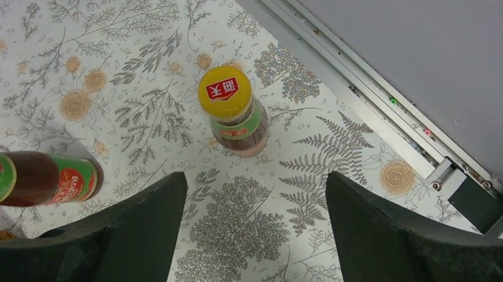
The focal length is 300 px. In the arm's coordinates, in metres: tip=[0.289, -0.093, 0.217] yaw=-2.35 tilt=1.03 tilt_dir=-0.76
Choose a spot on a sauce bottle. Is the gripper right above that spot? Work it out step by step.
Sauce bottle: at (26, 178)
Going straight down, the gripper lands at: (263, 183)
Error right in the picture ≈ -0.199 m
Error up in the picture ≈ 0.005 m
Picture right, in the arm's axes = (cos(yaw), sin(yaw)) = (cos(-2.35), sin(-2.35)) = (-0.703, -0.711)
Picture up, in the arm's axes = (-sin(yaw), cos(yaw)) = (0.711, -0.703)
Move = error right × picture right + error up × picture up = -0.199 × (-0.703, -0.711) + 0.005 × (0.711, -0.703) = (0.143, 0.138) m
New position = tip + move = (0.289, -0.093) + (0.143, 0.138) = (0.432, 0.045) m
Length of the move = √(0.143² + 0.138²) = 0.199 m
Lined up (within 0.02 m)? 0.199 ≥ 0.02, so no
